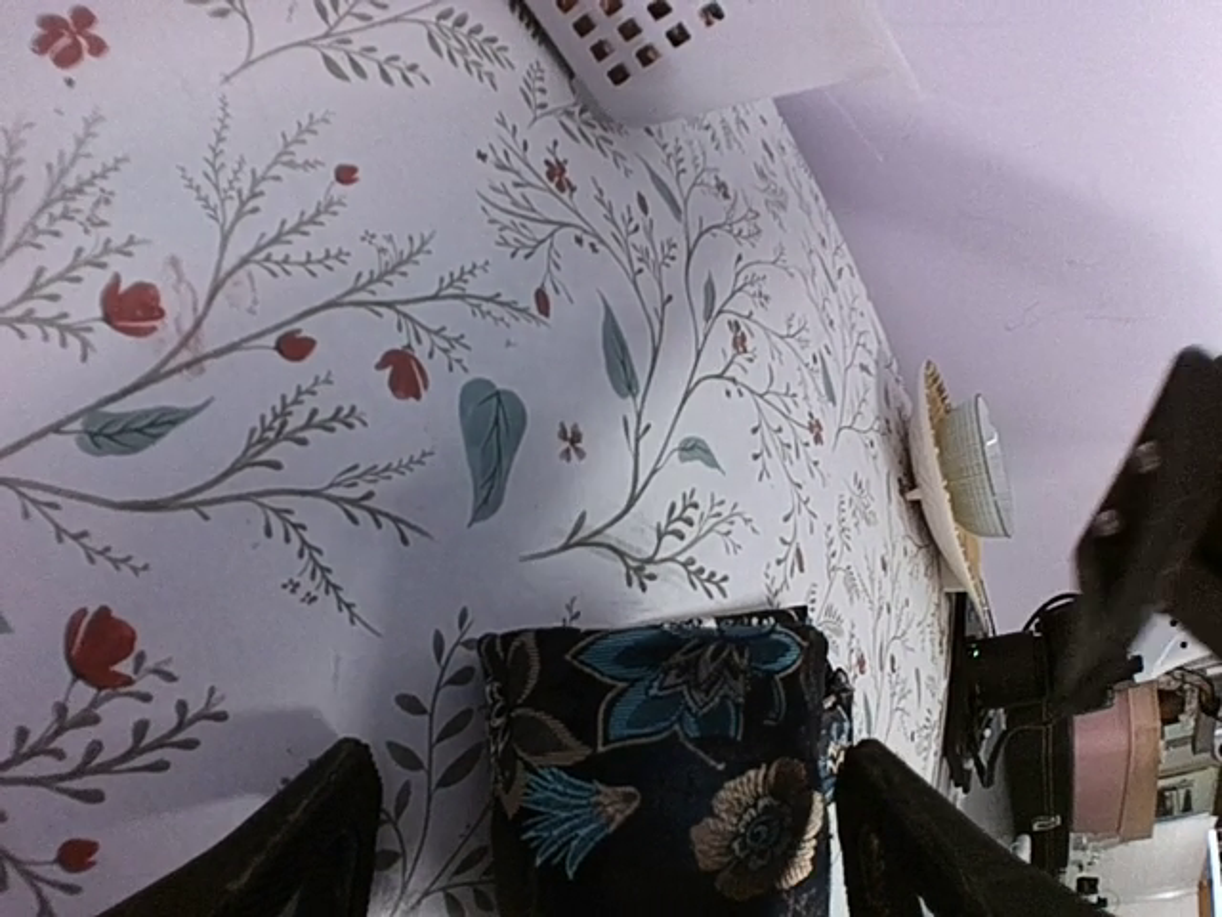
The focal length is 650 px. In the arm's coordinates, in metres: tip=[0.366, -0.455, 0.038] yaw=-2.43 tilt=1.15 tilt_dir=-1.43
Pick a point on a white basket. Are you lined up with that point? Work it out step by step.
White basket: at (652, 62)
Going straight down, the gripper lands at: (607, 778)
Error right in the picture ≈ 0.016 m
Error up in the picture ≈ 0.200 m
Picture right, in the arm's axes = (cos(yaw), sin(yaw)) = (cos(-2.43), sin(-2.43)) = (-0.757, -0.653)
Picture up, in the arm's axes = (-sin(yaw), cos(yaw)) = (0.653, -0.757)
Move = error right × picture right + error up × picture up = 0.016 × (-0.757, -0.653) + 0.200 × (0.653, -0.757) = (0.118, -0.162) m
Target = tip + move = (0.366, -0.455) + (0.118, -0.162) = (0.484, -0.617) m
Distance to move = √(0.118² + (-0.162)²) = 0.200 m
Lined up (within 0.02 m)? 0.200 ≥ 0.02, so no
